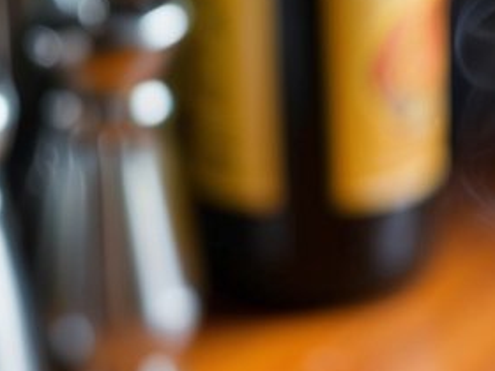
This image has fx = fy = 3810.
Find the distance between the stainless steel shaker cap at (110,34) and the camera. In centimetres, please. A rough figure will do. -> Around 103 cm.
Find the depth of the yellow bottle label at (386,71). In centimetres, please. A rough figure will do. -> Around 109 cm.
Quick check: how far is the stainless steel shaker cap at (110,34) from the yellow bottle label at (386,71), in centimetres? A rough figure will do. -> Around 10 cm.
